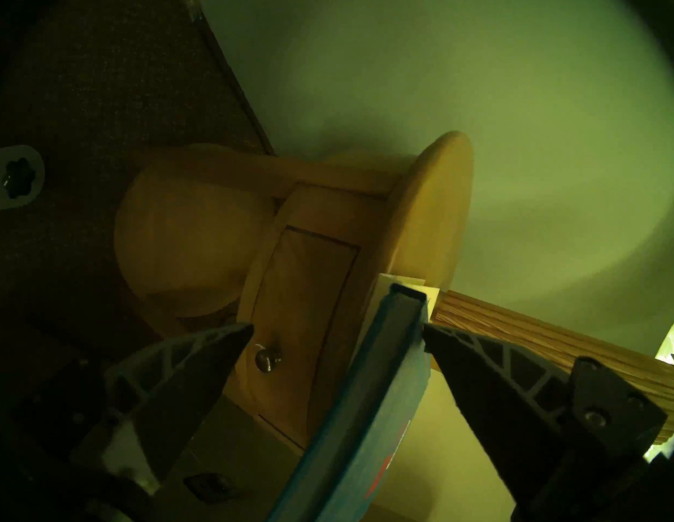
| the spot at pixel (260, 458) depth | 51 cm |
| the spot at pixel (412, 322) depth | 11 cm |
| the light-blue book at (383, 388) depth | 9 cm |
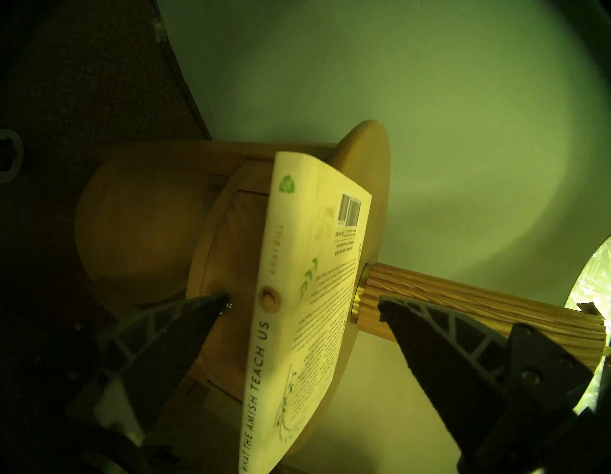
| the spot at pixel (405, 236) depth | 73 cm |
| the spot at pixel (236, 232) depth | 21 cm |
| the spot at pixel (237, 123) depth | 69 cm |
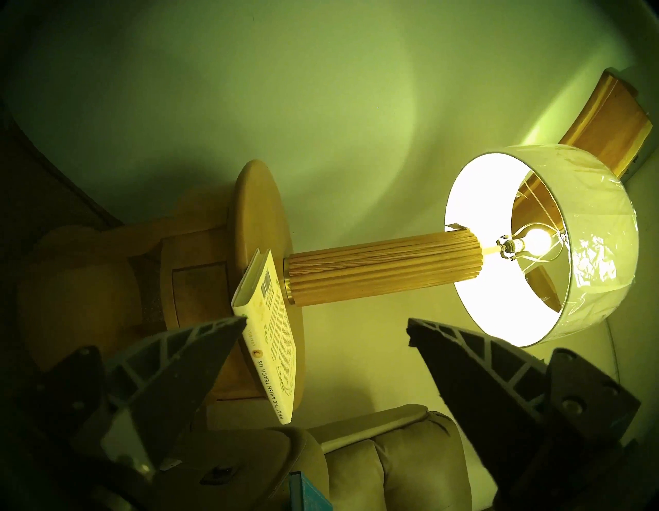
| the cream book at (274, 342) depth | 28 cm |
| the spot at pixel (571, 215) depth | 34 cm |
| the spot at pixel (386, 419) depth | 78 cm |
